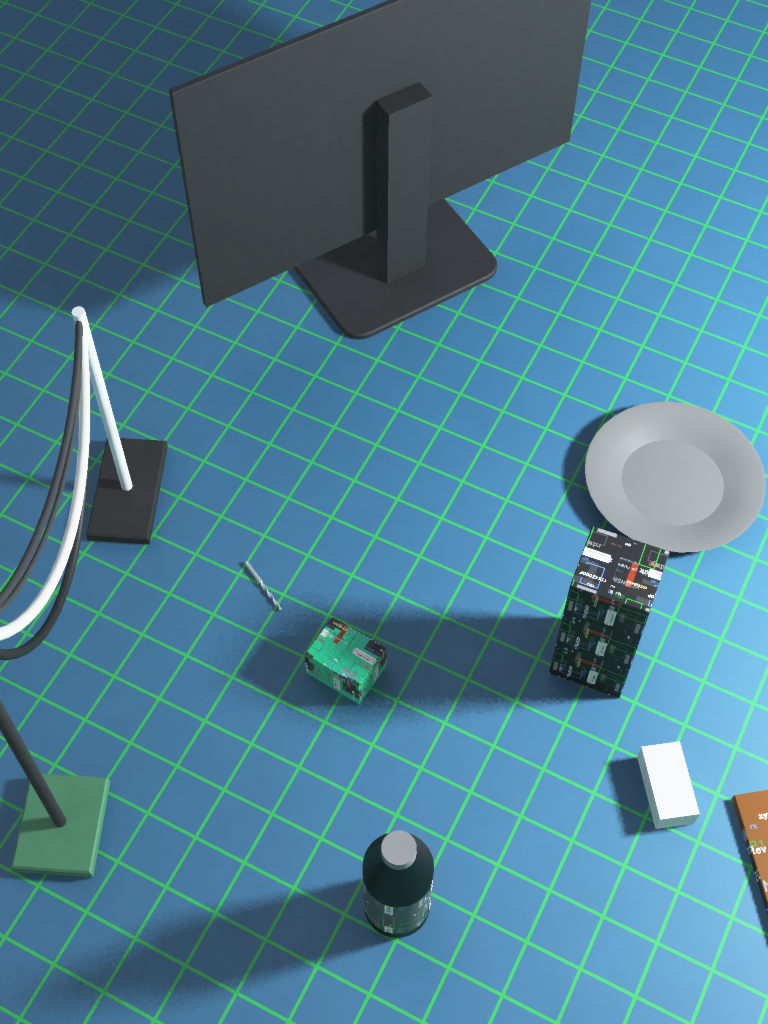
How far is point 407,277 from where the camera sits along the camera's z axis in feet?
5.69

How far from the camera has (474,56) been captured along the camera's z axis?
1.55 m

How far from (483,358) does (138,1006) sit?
819mm

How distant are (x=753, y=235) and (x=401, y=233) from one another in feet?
1.51

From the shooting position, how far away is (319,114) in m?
1.48

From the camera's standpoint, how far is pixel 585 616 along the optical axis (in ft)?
4.40

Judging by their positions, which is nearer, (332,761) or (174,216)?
(332,761)

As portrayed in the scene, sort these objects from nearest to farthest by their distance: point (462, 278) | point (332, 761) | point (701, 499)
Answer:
point (332, 761)
point (701, 499)
point (462, 278)

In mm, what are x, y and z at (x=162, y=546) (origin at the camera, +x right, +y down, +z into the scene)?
(-242, 38, 1546)

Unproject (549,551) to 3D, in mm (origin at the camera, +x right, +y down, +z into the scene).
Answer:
(180, 43, 1544)

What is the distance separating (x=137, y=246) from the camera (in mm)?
1773

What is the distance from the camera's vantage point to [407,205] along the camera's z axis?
1635 mm

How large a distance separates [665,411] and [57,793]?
0.79 meters

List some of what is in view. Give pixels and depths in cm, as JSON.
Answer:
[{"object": "bottle", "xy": [397, 884], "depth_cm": 121.6}, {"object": "box", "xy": [607, 610], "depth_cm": 131.7}]

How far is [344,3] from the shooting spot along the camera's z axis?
2.02m

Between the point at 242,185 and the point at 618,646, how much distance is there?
2.035 feet

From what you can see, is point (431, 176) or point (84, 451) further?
point (431, 176)

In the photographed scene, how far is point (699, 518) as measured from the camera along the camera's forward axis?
5.125ft
